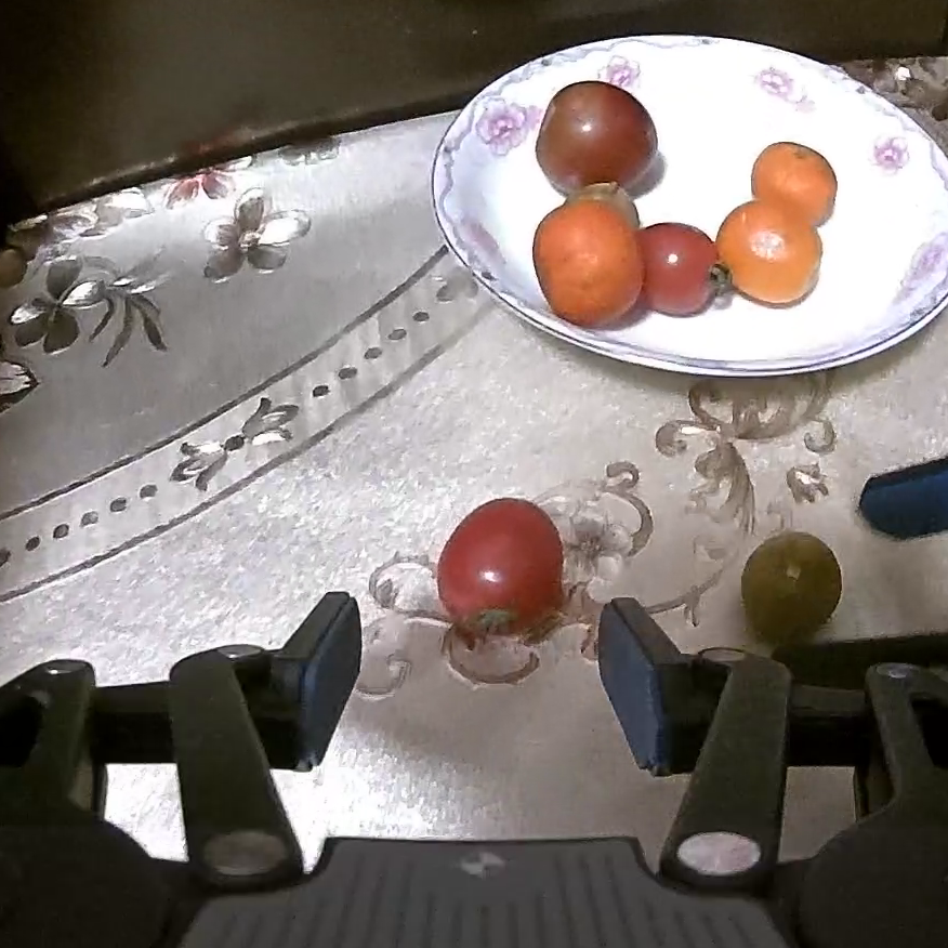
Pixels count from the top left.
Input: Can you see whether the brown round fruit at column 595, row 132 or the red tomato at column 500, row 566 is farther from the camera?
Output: That would be the brown round fruit.
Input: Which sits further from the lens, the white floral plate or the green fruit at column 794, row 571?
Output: Farther: the white floral plate
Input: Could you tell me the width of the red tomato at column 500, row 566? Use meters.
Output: Around 0.029 meters, I'd say.
